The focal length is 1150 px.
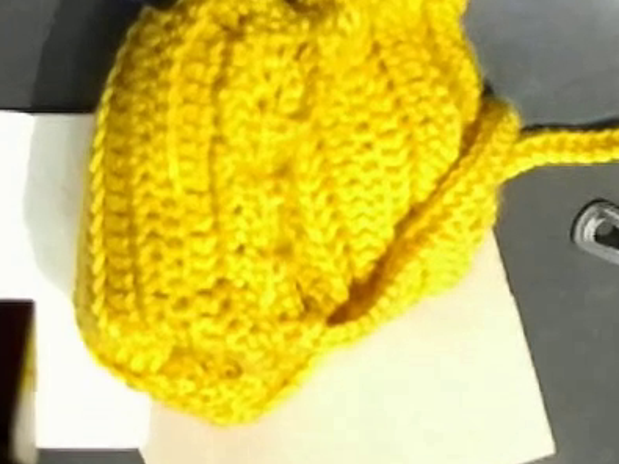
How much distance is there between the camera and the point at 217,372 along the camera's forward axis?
413mm

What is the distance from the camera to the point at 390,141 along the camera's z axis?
0.387 metres

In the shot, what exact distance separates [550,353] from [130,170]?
216mm

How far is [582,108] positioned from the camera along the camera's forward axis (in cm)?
43.8

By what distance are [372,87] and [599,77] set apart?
0.098m

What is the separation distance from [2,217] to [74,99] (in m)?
0.054

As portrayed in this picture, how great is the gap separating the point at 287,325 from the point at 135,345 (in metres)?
0.052

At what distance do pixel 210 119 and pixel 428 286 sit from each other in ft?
0.401

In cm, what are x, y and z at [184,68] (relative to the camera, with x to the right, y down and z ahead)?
(-3.7, -4.8, 33.1)

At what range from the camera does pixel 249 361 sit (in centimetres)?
38.2

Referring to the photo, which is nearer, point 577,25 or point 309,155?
point 309,155

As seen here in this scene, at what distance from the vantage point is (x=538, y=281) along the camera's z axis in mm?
470

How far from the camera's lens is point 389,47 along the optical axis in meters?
0.381

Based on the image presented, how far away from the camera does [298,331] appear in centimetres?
37.8

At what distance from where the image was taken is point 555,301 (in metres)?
0.476

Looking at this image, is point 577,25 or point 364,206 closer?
point 364,206

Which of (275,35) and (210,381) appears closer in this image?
(275,35)

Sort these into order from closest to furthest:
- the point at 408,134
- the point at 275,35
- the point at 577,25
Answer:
the point at 275,35 → the point at 408,134 → the point at 577,25

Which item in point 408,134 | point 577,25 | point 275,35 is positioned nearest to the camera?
point 275,35

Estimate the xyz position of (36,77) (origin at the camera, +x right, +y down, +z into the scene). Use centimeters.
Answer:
(-9.7, -5.5, 39.9)

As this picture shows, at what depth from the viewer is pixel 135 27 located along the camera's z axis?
345mm

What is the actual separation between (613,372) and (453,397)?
0.065m

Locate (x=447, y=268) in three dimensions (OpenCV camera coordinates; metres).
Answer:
(0.048, 0.013, 0.421)
